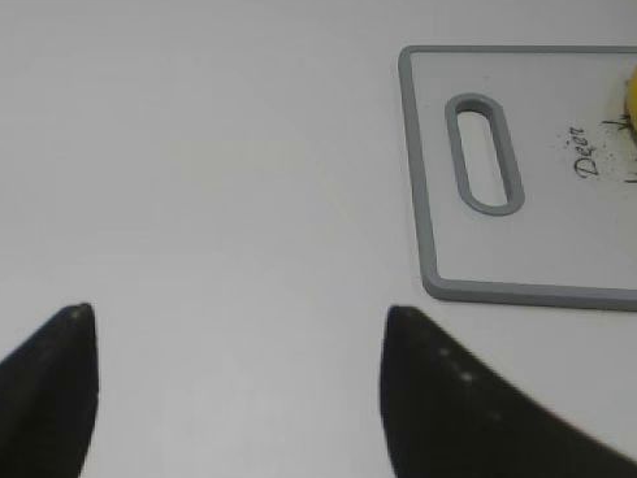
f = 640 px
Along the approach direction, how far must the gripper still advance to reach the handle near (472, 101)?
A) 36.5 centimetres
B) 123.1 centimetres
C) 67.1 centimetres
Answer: A
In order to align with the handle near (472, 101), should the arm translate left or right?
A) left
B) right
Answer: B
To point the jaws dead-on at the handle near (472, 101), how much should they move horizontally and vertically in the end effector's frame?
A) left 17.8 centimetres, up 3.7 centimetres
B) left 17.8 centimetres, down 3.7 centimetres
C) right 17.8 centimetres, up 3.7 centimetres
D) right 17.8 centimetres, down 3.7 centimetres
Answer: D
